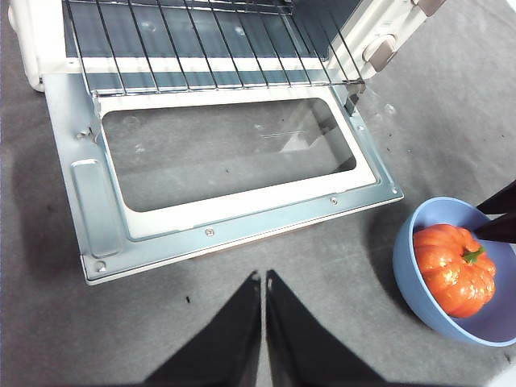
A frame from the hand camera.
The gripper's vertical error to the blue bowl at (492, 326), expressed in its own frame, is 15.4 cm down.
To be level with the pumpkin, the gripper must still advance 16.8 cm.
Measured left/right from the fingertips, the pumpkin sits 16.5 cm right.
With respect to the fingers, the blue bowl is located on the right.
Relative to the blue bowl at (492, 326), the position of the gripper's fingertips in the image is higher.
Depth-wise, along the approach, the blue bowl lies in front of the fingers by 15.9 cm.
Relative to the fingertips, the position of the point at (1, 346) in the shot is lower.
